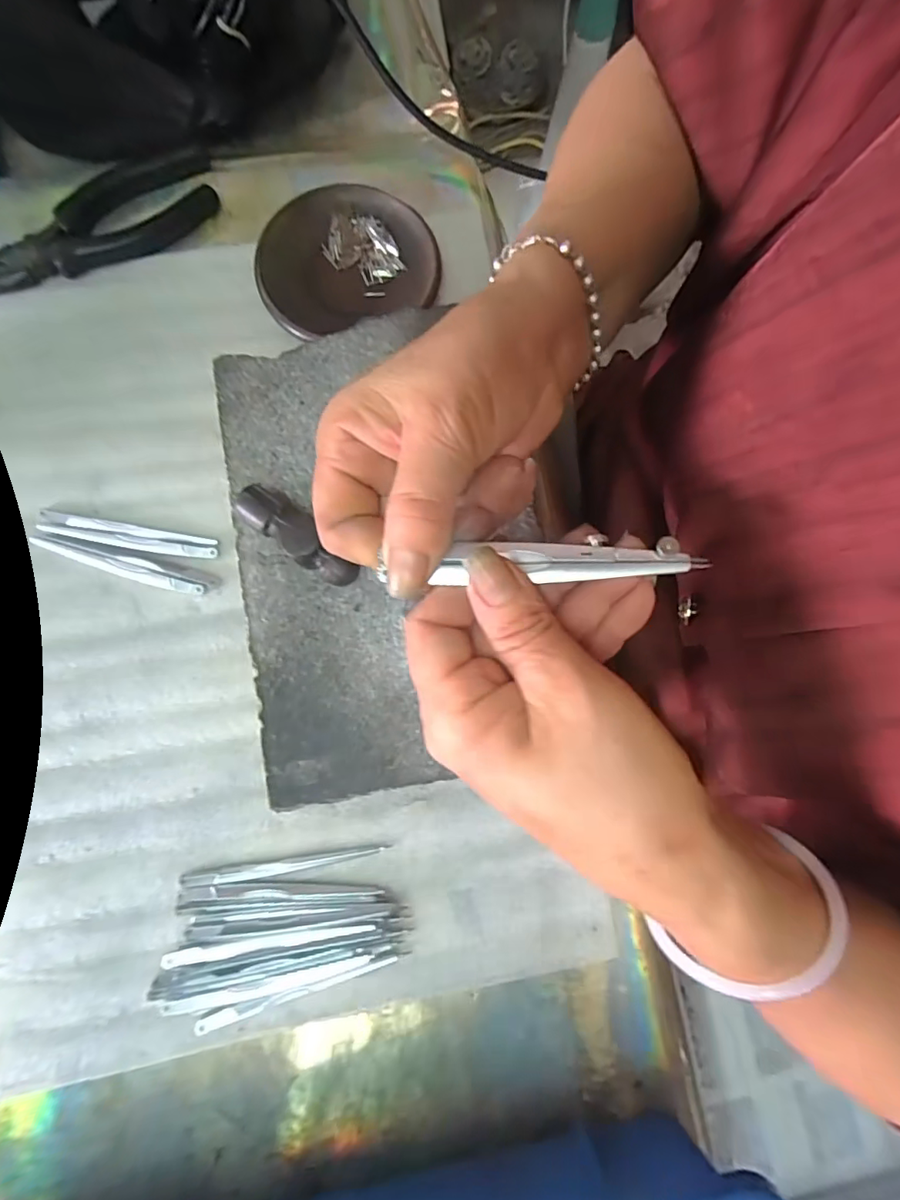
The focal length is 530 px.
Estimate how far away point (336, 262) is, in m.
0.332
